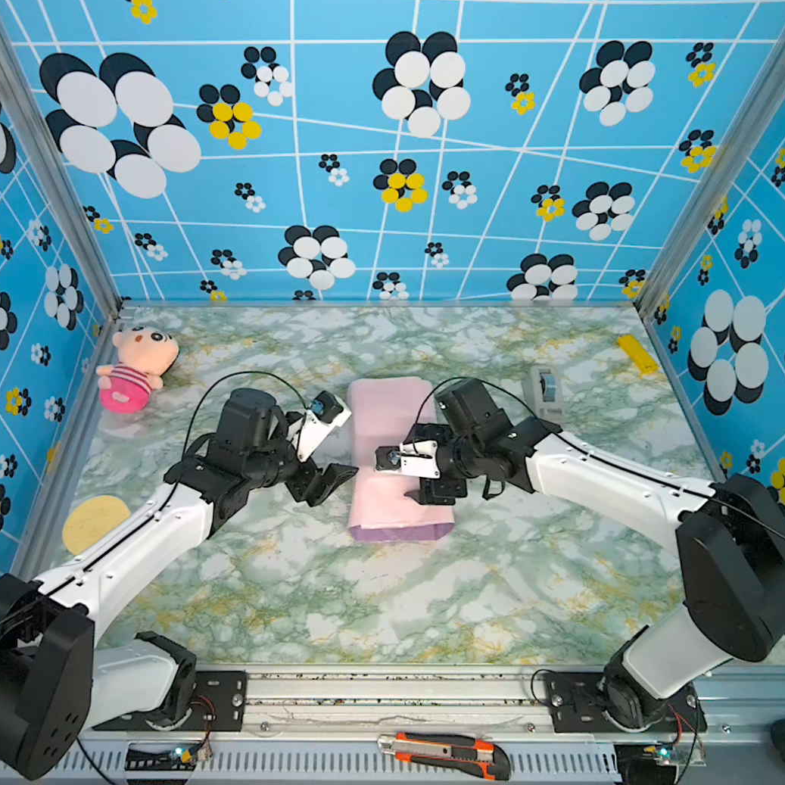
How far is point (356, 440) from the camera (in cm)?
93.0
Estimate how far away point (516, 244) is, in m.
1.161
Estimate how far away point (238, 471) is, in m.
0.655
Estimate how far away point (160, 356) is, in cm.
106.2
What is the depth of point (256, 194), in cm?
106.5
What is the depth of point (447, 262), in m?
1.191
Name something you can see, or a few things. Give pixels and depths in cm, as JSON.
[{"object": "yellow tape piece", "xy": [643, 359], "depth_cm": 111.6}, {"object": "pink plush doll toy", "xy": [144, 355], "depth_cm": 105.6}]
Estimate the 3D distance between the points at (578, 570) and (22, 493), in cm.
91.8
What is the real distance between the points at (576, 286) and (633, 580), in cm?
63.0
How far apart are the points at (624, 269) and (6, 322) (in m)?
1.200
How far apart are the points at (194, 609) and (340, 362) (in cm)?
51.8
